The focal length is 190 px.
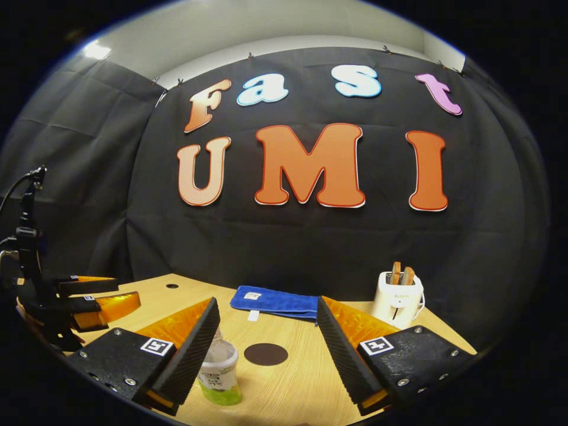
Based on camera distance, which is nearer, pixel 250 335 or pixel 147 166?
pixel 250 335

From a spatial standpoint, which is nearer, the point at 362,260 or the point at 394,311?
the point at 394,311

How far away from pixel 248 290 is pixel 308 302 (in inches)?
8.43

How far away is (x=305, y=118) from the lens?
577mm

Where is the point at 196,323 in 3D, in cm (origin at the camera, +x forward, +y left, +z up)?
(9.2, 5.5, -8.1)

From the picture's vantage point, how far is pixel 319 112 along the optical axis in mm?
566

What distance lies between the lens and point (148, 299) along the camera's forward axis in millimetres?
441

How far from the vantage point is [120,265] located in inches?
24.88

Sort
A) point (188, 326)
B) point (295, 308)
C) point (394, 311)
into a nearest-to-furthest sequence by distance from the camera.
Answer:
point (188, 326)
point (394, 311)
point (295, 308)

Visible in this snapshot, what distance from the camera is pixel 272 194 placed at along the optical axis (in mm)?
579

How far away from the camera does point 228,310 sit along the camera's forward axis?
1.581ft

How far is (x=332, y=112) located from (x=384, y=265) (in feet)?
1.924

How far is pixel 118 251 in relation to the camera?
2.089ft

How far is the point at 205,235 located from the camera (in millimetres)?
660

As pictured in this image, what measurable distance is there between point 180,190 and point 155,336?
2.470ft

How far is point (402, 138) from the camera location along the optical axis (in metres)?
0.476

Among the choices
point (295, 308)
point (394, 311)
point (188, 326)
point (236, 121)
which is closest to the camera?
point (188, 326)

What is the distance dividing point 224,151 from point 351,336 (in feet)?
2.349

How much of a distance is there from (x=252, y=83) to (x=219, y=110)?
22.0 centimetres

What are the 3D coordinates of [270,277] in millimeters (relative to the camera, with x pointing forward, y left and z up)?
(586, 43, -242)

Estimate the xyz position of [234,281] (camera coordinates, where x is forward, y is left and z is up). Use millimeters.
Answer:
(627, 178, -282)

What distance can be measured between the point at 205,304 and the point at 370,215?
1.627 feet

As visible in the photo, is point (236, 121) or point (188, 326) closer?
point (188, 326)
